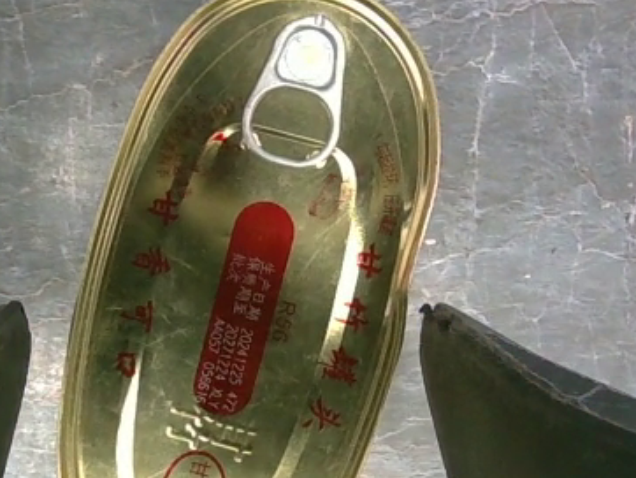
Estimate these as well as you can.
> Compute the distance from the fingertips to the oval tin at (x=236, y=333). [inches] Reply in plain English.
The gap between the jaw tips and the oval tin at (x=236, y=333) is about 0.3 inches.
